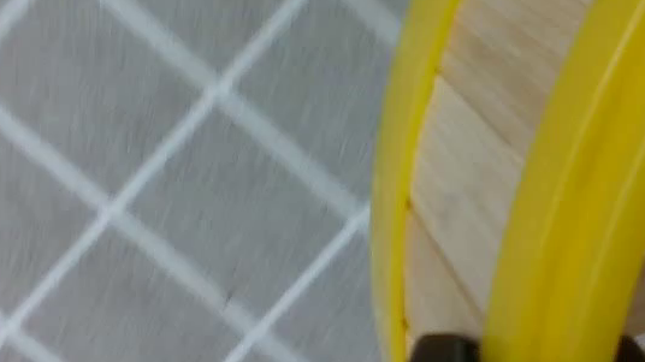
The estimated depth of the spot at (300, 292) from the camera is 26.0 cm.
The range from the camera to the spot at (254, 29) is 24.1 cm.
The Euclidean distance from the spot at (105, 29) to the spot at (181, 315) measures 6.8 cm.
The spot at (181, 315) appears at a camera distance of 26.2 cm.
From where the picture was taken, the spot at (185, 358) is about 26.5 cm away.
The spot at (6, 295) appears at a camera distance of 25.9 cm.
